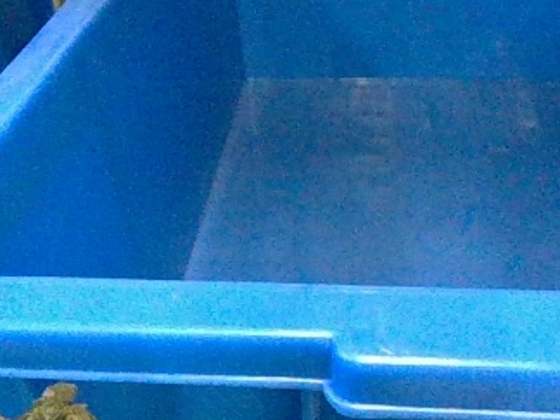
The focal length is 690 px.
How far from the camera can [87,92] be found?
0.256 metres

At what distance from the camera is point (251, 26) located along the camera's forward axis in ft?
1.904

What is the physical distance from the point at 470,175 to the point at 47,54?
32.7 cm

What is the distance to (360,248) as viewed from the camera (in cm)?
42.5

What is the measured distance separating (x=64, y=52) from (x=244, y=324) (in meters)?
0.146

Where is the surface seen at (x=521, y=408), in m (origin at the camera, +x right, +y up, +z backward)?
(0.045, -0.037, -0.125)

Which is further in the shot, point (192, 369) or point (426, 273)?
point (426, 273)

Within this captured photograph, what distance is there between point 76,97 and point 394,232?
0.244m

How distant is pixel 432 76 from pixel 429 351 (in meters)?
0.494

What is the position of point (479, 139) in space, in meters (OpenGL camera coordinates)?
(0.150, 0.053, -0.519)

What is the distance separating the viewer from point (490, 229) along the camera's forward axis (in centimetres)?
43.5

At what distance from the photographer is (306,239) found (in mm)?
433

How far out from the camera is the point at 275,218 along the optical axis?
45.2 cm

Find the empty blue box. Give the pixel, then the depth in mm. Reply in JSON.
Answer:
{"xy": [265, 324], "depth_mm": 131}

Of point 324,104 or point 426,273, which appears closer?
point 426,273

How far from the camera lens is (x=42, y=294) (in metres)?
0.140

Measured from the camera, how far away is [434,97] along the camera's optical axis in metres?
0.570

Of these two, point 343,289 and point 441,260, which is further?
point 441,260
